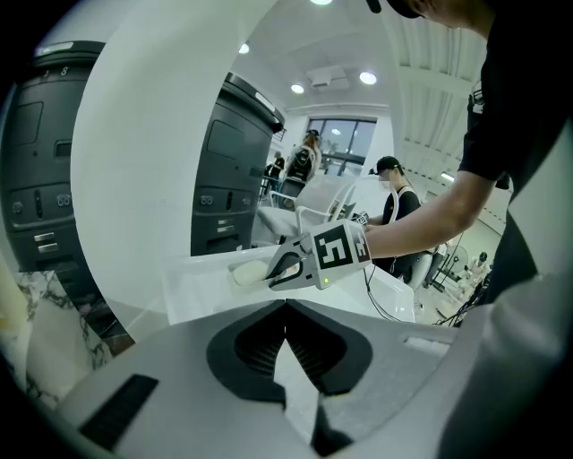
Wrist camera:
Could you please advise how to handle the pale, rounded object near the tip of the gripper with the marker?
Close the jaws around it gently and keep a steady, light grip while lifting it.
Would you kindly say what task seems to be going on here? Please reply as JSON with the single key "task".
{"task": "using a hand-held gripper to handle a pale object in a white tray or sink"}
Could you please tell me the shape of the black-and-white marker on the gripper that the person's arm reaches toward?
Roughly square
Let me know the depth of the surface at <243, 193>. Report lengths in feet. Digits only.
2.2
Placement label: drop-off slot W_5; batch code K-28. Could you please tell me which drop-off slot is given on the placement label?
W_5
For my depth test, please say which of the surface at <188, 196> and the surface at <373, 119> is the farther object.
surface at <373, 119>
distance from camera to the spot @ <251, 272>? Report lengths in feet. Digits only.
0.9
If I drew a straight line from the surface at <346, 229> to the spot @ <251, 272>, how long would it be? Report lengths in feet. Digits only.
0.7
